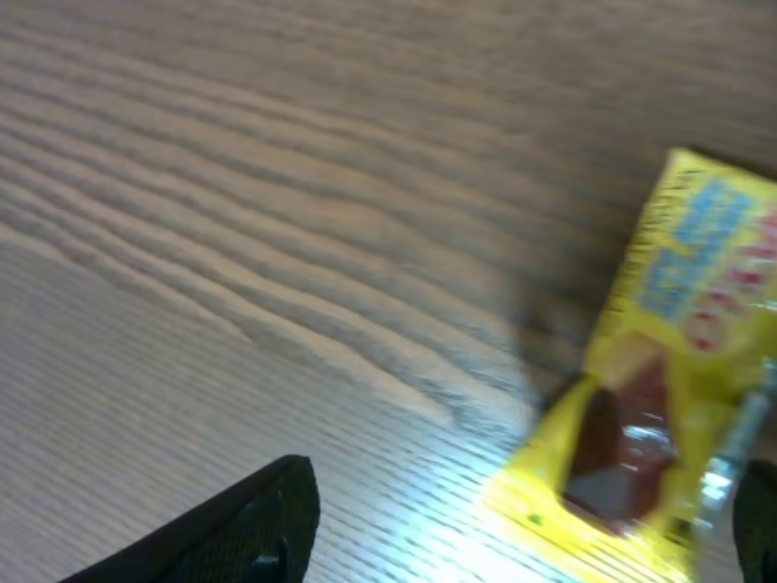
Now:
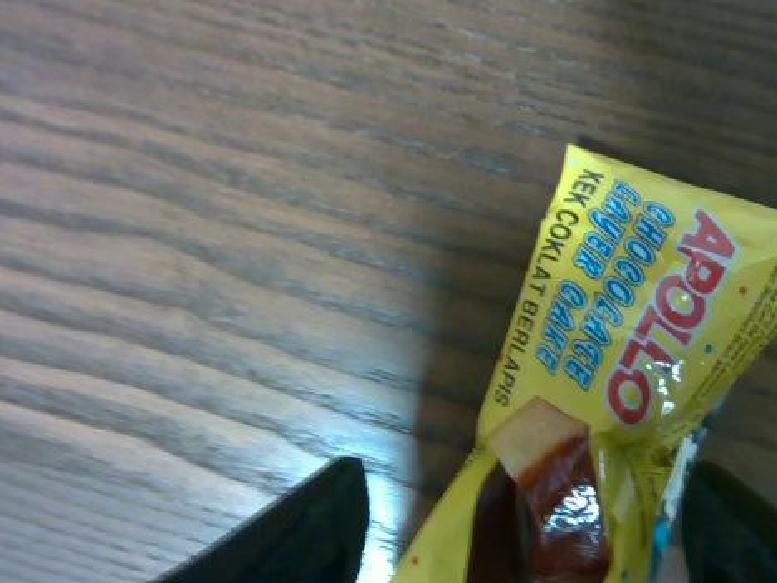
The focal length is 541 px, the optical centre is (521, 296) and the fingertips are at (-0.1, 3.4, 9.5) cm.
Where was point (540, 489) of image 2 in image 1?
[627, 397]
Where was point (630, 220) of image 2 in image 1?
[717, 204]
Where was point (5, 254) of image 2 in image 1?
[277, 211]
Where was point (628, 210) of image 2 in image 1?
[716, 197]
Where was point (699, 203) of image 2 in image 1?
[774, 194]
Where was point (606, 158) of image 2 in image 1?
[707, 159]
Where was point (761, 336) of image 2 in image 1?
out of view
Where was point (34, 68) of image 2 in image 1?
[308, 87]
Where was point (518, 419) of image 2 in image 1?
[616, 345]
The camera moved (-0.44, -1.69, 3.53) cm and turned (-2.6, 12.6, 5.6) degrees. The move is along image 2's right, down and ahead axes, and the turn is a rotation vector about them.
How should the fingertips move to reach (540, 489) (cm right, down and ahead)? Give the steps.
Same point in image 1: (627, 397)
Lens distortion: small
Without the rotation = (627, 397) rotated by (2.6, -12.6, -5.6) degrees = (514, 365)
Disparity in y = 365 - 489 = -124 px
Pixels from centre = 365 - 296 = 69 px
Depth = (focal length · move down - pixels from centre · move ahead) / disparity = (541 · (-1.69) - 69 · 3.53) / (-124) = (-914.29 - 243.57) / (-124) = -1157.86 / (-124) = 9.3 cm
Right of the camera = (x - centre x) · depth / focal length = (540 - 521) · 9.3 / 541 = 0.3 cm
Down from the camera = (y - centre y) · depth / focal length = (489 - 296) · 9.3 / 541 = 3.3 cm
From the fingertips = (right, down, depth) - fingertips = (0.3, 3.3, 9.3) - (-0.1, 3.4, 9.5) = (0.4, -0.1, -0.2) cm
Between the fingers? yes
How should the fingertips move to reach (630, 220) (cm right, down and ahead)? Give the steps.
Same point in image 1: (717, 204)
Lens distortion: small
Without the rotation = (717, 204) rotated by (2.6, -12.6, -5.6) degrees = (581, 171)
Disparity in x = 581 - 630 = -49 px
Pixels from centre = 581 - 521 = 60 px
Depth = (focal length · move right - pixels from centre · move ahead) / disparity = (541 · (-0.44) - 60 · 3.53) / (-49) = (-238.04 - 211.8) / (-49) = -449.84 / (-49) = 9.2 cm
Right of the camera = (x - centre x) · depth / focal length = (630 - 521) · 9.2 / 541 = 1.9 cm
Down from the camera = (y - centre y) · depth / focal length = (220 - 296) · 9.2 / 541 = -1.3 cm
From the fingertips = (right, down, depth) - fingertips = (1.9, -1.3, 9.2) - (-0.1, 3.4, 9.5) = (2.0, -4.7, -0.3) cm
Between the fingers? no
